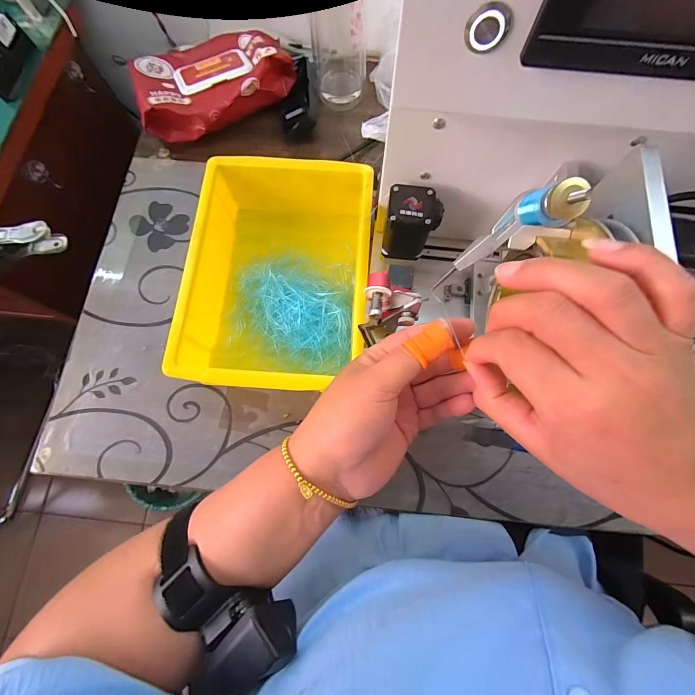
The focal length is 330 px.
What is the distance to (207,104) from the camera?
413 mm

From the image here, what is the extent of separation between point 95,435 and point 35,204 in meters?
0.317

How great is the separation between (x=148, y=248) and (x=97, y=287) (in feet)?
0.245

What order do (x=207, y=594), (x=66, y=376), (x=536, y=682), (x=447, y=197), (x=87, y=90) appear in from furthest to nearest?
(x=87, y=90)
(x=66, y=376)
(x=447, y=197)
(x=207, y=594)
(x=536, y=682)

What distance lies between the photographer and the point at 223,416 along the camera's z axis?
0.355 metres

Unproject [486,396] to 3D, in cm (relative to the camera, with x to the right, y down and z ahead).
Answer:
(8.1, 2.9, 19.3)

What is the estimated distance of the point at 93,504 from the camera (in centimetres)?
116.2

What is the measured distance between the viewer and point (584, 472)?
0.513 feet

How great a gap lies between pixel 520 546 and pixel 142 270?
0.509 meters

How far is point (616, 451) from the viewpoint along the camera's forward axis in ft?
0.460

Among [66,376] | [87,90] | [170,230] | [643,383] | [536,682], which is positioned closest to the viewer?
[643,383]

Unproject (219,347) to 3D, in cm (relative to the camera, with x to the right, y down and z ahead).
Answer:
(-14.4, 0.0, 37.3)

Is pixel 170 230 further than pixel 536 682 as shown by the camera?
Yes

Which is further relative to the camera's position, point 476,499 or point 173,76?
point 173,76

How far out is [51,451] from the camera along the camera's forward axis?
0.347 meters

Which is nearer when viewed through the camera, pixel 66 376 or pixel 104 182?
pixel 66 376

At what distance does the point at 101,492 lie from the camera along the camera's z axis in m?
1.178

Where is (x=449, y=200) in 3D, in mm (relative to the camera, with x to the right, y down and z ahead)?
(103, -149, 333)

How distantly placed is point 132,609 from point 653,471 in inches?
11.18

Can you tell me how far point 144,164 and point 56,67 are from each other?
0.146 metres

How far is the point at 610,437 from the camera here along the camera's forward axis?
0.456 feet

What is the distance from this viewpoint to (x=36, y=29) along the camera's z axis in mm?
419

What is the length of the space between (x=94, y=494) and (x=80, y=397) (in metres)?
1.095
